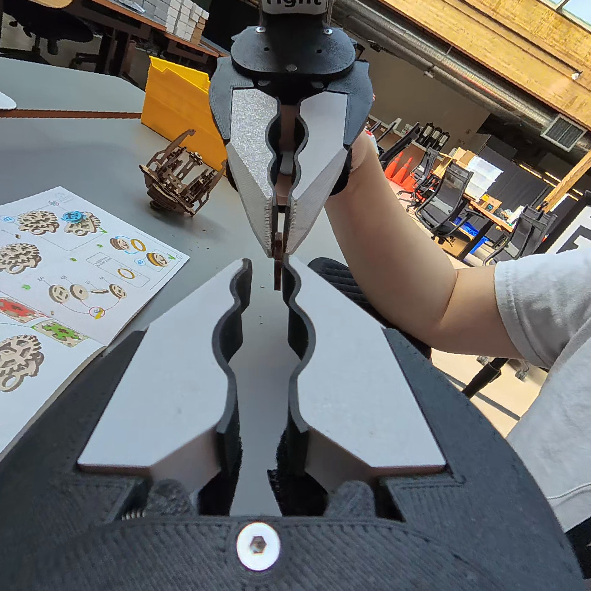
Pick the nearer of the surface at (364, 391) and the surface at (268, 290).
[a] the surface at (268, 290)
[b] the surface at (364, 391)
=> [b] the surface at (364, 391)
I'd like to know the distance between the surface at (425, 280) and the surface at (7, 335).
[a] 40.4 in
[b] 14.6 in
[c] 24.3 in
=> [b] 14.6 in
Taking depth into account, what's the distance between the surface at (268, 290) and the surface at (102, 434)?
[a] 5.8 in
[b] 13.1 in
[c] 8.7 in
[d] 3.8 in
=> [b] 13.1 in
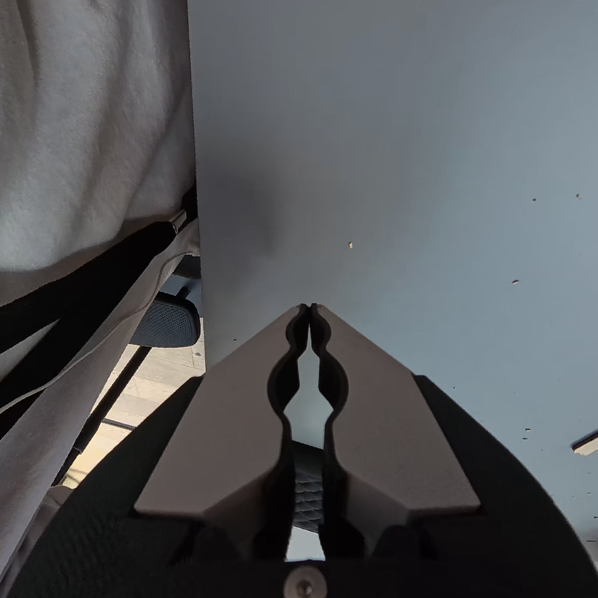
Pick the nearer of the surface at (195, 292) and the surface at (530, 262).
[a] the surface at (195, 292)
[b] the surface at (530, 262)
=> [b] the surface at (530, 262)
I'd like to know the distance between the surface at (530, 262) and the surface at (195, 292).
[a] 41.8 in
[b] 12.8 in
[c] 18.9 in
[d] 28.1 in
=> [d] 28.1 in
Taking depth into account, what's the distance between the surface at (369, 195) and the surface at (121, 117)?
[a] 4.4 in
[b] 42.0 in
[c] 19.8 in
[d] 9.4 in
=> [a] 4.4 in
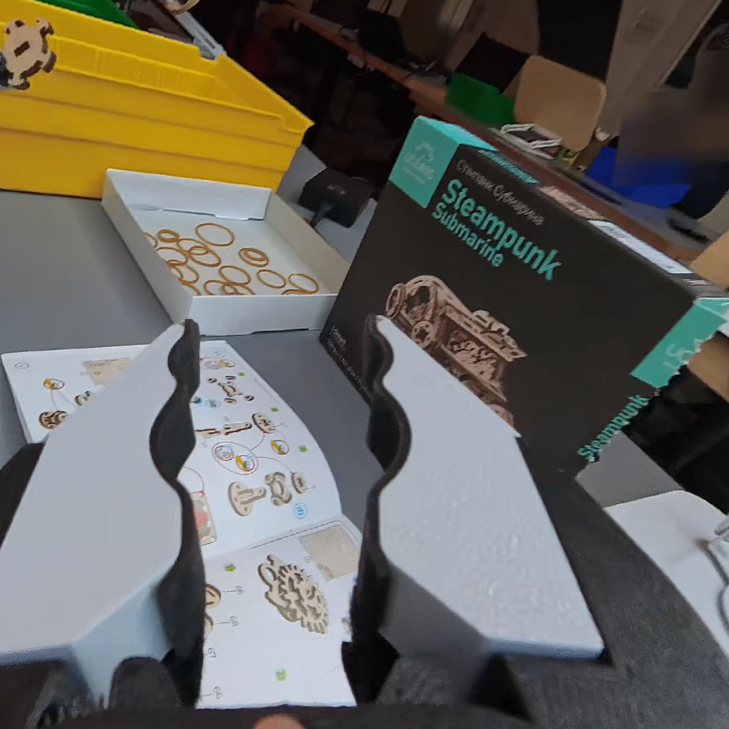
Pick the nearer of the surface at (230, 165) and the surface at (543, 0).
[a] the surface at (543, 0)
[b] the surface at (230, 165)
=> [b] the surface at (230, 165)
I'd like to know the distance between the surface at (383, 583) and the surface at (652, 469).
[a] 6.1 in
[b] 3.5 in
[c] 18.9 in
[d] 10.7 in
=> [c] 18.9 in
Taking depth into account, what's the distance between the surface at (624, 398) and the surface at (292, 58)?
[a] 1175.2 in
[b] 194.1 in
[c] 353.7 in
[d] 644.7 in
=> [b] 194.1 in
